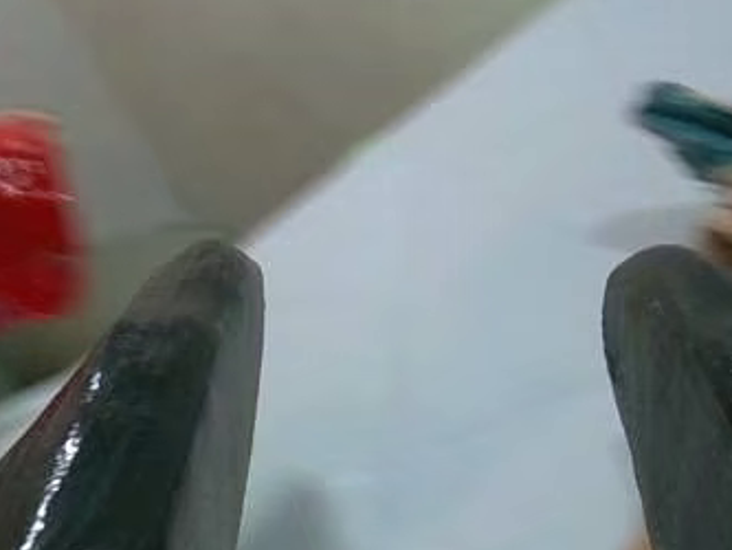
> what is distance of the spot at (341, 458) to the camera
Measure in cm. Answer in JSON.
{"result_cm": 30.0}
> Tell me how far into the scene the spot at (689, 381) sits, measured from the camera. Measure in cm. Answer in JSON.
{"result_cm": 7.6}
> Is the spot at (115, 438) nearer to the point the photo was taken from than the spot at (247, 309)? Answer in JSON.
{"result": true}
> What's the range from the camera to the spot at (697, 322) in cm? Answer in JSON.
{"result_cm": 7.8}
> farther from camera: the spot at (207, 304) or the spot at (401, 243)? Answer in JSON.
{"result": "spot at (401, 243)"}
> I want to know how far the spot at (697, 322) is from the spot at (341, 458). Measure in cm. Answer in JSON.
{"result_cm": 23.3}
